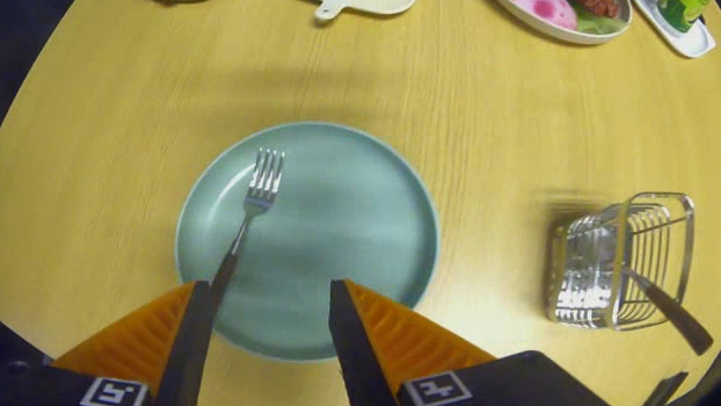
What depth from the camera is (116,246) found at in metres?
0.308

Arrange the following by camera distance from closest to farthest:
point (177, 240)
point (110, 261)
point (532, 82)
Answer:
1. point (177, 240)
2. point (110, 261)
3. point (532, 82)

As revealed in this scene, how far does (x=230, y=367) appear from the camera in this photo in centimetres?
27.9

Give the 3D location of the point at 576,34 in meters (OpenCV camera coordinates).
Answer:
(0.243, -0.182, 0.318)

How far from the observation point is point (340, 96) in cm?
34.0

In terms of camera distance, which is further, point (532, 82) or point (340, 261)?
point (532, 82)

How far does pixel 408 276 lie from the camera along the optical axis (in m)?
0.289

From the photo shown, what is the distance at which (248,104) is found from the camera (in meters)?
0.341

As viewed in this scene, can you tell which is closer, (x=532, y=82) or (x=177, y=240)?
(x=177, y=240)

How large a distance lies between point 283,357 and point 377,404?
207 mm

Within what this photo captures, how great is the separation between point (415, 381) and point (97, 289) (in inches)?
13.39

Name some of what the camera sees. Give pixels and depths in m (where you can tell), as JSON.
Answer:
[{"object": "pale green round plate", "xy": [356, 230], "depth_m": 0.303}, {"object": "silver fork", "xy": [250, 202], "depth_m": 0.308}, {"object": "dark-handled utensil", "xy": [670, 310]}, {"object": "wire cutlery holder", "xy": [621, 261]}]

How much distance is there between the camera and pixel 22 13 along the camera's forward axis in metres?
0.494

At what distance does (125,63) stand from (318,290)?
37.4 cm

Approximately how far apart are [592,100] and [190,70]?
43.3 cm

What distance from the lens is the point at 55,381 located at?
0.060 meters

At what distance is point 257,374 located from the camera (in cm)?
27.7

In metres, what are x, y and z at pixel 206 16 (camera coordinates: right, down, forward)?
(-0.177, -0.256, 0.377)
